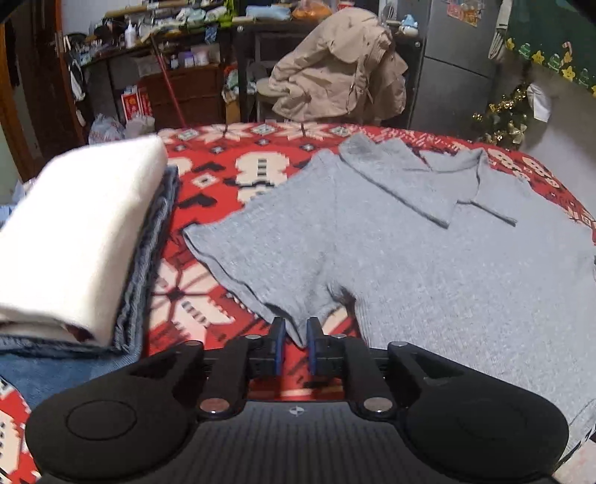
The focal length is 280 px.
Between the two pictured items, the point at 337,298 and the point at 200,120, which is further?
the point at 200,120

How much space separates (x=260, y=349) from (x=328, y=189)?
22.6cm

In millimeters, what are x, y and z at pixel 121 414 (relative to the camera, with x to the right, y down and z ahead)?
(-41, 36, 48)

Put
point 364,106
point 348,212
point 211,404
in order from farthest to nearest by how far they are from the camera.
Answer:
1. point 364,106
2. point 348,212
3. point 211,404

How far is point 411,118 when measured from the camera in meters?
1.361

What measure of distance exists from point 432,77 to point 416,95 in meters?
0.155

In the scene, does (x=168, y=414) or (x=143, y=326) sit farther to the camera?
(x=143, y=326)

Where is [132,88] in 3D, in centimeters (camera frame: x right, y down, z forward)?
(-110.6, -115.0, 135.7)

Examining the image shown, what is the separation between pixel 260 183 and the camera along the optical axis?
307 millimetres

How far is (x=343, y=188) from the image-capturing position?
300 millimetres

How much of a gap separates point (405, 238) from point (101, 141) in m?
2.024

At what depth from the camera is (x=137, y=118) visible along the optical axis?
55.44 inches

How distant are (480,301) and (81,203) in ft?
1.088

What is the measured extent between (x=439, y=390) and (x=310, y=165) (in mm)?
304

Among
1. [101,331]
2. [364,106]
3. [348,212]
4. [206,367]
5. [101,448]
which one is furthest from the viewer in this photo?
[364,106]

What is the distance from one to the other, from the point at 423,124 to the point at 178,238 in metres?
1.626

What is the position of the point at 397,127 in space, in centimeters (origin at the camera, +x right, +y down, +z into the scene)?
(61.2, -80.8, 147.7)

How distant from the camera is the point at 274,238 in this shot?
9.29 inches

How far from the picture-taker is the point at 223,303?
19.6 cm

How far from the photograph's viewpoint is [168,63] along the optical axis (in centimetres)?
122.1

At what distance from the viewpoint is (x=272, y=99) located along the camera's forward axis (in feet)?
2.824

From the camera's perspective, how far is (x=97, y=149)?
0.699 feet

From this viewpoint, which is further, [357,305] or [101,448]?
[357,305]
